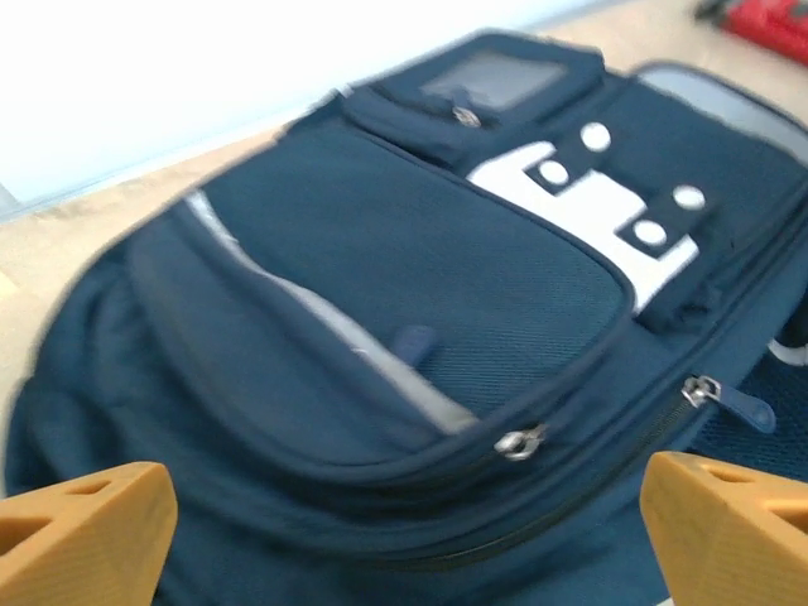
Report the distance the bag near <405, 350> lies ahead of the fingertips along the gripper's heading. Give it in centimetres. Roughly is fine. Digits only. 9
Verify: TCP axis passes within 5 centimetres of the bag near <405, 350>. Yes.
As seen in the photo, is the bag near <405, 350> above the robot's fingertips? Yes.
